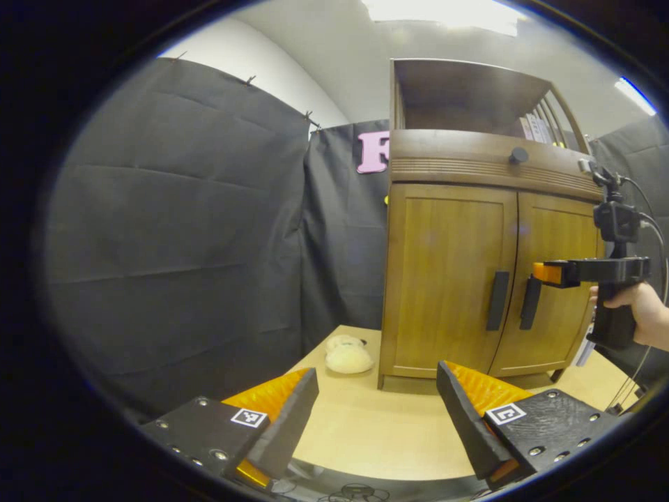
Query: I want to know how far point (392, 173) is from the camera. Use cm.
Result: Approximately 43.3 cm.
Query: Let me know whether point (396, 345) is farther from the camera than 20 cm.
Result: Yes.
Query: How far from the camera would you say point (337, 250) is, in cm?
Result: Maybe 133.6 cm.
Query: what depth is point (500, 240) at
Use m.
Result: Point (500, 240) sits about 0.357 m away.
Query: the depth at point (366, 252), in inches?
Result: It's 50.1 in away.
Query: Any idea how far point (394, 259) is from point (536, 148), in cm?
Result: Looks like 45.6 cm.
